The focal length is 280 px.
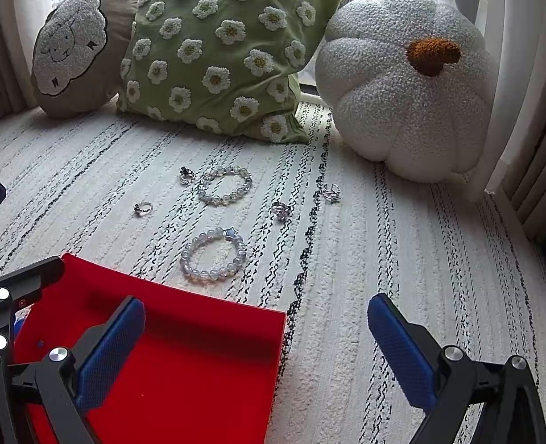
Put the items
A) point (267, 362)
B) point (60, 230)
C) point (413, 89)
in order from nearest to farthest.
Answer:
point (267, 362) → point (60, 230) → point (413, 89)

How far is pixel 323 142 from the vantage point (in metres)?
0.47

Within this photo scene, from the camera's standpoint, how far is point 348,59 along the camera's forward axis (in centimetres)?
35.2

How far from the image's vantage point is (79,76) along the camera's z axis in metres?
0.42

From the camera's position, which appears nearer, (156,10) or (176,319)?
(176,319)

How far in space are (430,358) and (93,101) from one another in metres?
0.68

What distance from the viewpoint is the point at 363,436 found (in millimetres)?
174

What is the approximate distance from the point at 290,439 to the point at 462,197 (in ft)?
1.49

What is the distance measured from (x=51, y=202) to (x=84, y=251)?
0.429 feet

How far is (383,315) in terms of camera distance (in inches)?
3.90

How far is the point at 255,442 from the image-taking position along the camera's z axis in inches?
6.50

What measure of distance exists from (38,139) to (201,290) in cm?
54.4

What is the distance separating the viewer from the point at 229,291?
261 mm

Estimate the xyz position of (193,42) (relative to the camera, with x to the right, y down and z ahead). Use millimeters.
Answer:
(-126, -296, 368)

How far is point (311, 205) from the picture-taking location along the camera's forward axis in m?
0.35

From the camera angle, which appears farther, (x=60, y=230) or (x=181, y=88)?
(x=181, y=88)

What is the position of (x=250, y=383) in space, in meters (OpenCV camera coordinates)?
(-0.017, 0.135, 0.201)

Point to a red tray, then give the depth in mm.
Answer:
[175, 304], 211 mm
